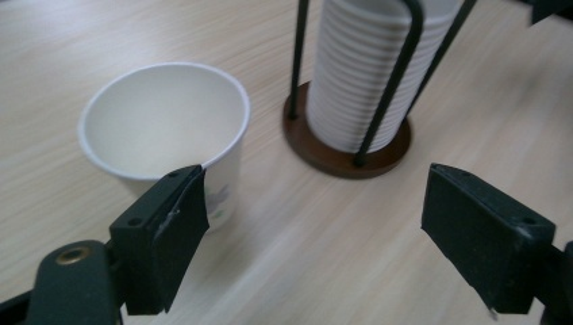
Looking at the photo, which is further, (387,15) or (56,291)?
(387,15)

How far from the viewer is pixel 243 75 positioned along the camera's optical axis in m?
0.279

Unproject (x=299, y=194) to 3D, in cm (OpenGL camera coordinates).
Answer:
(0.9, -2.2, -20.7)

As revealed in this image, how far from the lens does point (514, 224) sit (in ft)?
0.207

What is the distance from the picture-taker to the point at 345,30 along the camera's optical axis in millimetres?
154

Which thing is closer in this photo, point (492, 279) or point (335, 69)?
point (492, 279)

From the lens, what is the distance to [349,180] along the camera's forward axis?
217mm

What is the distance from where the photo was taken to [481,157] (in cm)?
24.4

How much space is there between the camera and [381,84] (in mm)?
168

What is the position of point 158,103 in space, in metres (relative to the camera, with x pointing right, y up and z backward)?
(-0.071, 0.033, -0.163)

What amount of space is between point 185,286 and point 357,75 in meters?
0.154

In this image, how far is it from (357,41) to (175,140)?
0.121 m

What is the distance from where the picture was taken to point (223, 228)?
7.34 inches

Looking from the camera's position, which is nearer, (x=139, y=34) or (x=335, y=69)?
(x=335, y=69)

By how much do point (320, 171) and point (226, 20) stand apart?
224 millimetres

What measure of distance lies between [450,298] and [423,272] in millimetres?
19

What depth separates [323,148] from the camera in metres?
0.220

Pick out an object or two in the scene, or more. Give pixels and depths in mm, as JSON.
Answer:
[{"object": "single paper cup", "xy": [165, 127], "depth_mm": 174}]
